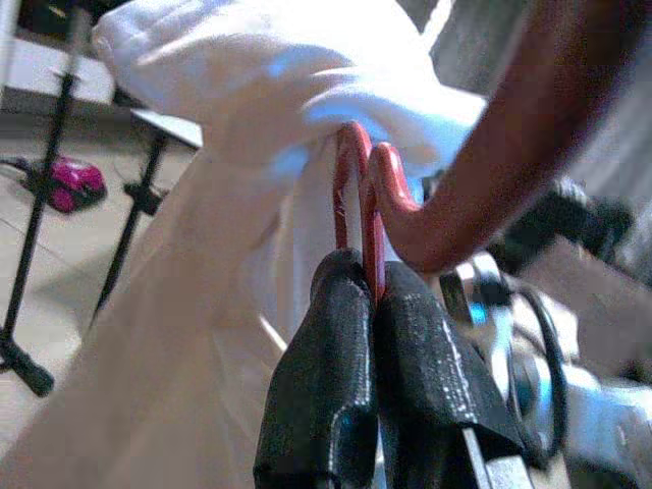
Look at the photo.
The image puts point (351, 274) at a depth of 7.8 centimetres.
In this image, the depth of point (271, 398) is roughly 6.4 centimetres.
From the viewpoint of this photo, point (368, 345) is 6.4 centimetres away.
